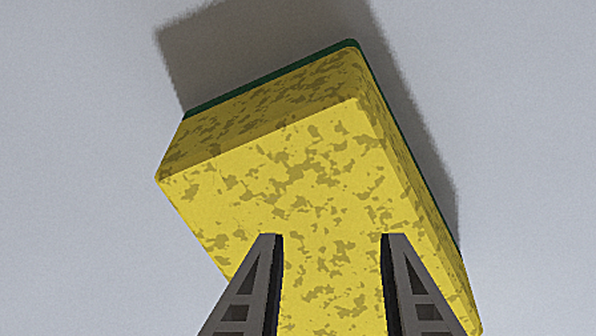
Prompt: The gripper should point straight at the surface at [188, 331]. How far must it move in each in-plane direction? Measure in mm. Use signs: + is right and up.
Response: [-58, -104]

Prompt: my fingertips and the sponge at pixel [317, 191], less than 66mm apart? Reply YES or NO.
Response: YES

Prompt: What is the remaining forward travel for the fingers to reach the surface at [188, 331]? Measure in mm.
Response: 80

